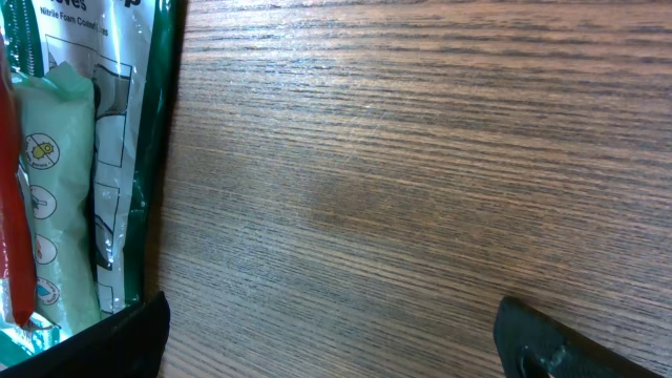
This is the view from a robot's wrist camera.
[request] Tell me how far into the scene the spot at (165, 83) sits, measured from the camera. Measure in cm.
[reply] 12.4 centimetres from the camera.
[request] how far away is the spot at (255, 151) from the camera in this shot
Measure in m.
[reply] Roughly 0.118 metres.
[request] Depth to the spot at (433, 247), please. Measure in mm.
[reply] The spot at (433, 247) sits about 100 millimetres away.
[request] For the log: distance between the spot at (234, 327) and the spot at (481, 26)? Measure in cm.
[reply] 14.0 centimetres
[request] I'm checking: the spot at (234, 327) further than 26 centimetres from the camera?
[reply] No
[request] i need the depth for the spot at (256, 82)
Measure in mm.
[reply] 111 millimetres, roughly.
